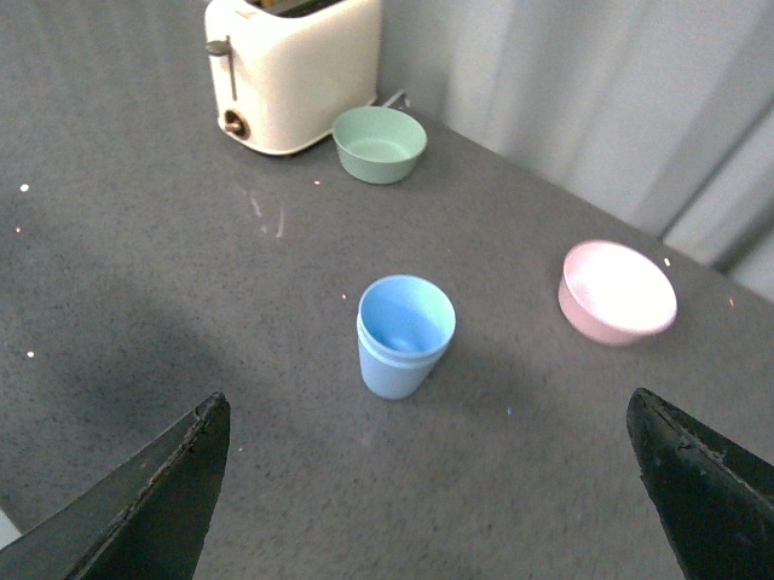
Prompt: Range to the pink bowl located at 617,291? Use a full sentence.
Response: Seen from the camera, the pink bowl located at 617,291 lies at a depth of 0.544m.

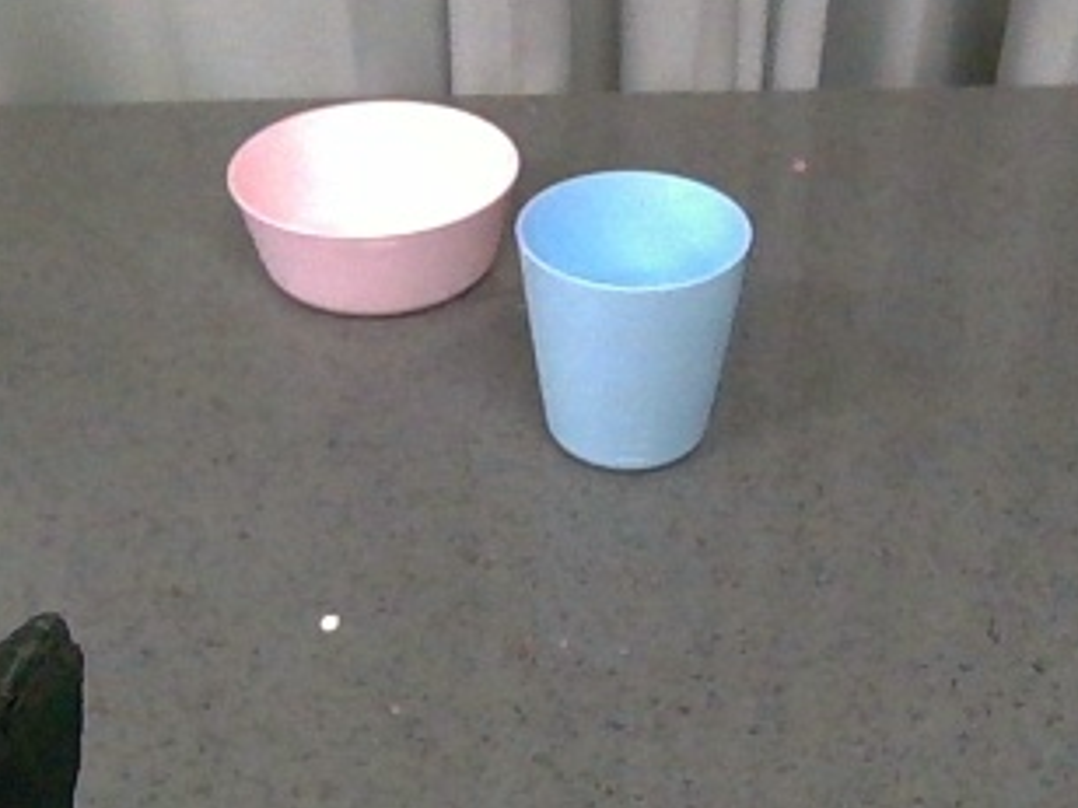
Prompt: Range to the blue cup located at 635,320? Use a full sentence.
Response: Seen from the camera, the blue cup located at 635,320 lies at a depth of 0.432m.

